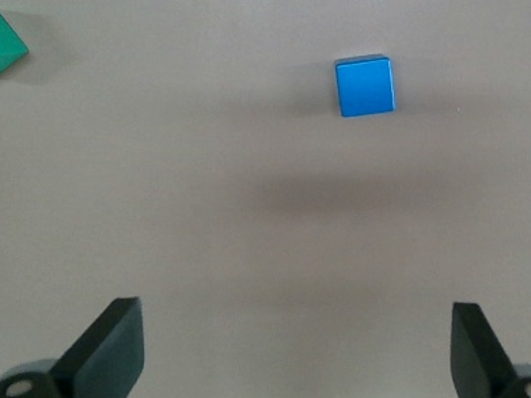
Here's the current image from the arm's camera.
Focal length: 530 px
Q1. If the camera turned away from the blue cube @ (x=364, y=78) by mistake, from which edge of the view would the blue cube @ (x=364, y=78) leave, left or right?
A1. Right.

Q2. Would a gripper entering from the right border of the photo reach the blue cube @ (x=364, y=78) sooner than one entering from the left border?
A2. Yes.

